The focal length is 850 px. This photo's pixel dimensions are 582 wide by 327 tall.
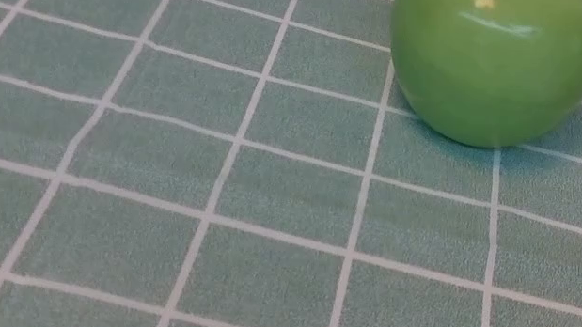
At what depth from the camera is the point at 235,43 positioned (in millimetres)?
351

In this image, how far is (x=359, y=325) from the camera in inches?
10.26

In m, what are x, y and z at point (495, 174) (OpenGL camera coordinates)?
(0.078, -0.004, -0.321)

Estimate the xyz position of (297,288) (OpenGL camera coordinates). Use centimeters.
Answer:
(0.2, -3.9, -26.8)

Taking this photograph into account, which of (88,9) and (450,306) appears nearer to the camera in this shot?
(450,306)

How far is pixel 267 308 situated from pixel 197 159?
0.066 meters

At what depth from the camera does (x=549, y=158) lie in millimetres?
333

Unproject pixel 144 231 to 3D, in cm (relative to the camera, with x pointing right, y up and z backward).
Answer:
(-4.6, -2.2, -27.5)

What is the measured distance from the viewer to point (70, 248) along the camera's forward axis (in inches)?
10.45

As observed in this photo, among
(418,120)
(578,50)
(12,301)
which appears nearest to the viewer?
(12,301)

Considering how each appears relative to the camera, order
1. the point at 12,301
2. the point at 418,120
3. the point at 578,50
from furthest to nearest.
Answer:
the point at 418,120, the point at 578,50, the point at 12,301

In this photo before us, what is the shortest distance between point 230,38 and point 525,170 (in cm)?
13.0

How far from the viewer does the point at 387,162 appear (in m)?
0.315

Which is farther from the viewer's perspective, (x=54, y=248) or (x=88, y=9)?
(x=88, y=9)

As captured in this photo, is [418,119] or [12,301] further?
[418,119]

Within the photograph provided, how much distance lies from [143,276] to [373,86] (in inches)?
5.21

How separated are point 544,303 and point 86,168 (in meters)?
0.159

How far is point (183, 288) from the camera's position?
0.261m

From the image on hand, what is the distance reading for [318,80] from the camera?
0.343 meters

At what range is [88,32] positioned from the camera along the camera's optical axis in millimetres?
340

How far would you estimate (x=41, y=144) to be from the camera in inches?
11.60

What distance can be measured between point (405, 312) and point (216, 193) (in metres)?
0.076
